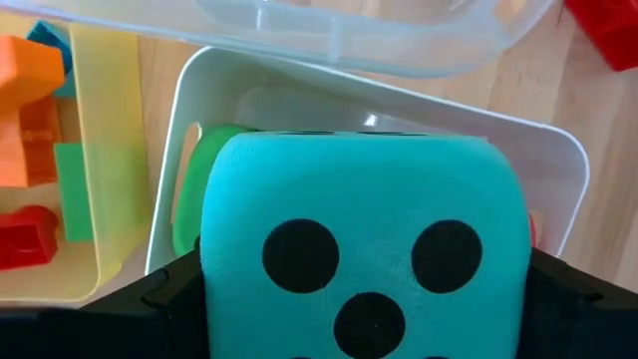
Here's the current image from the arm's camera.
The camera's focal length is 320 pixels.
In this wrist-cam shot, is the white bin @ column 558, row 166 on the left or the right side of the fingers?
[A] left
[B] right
B

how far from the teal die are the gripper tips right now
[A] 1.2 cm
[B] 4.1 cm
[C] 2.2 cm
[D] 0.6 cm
B

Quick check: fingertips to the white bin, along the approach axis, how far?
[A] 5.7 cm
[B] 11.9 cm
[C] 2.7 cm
A

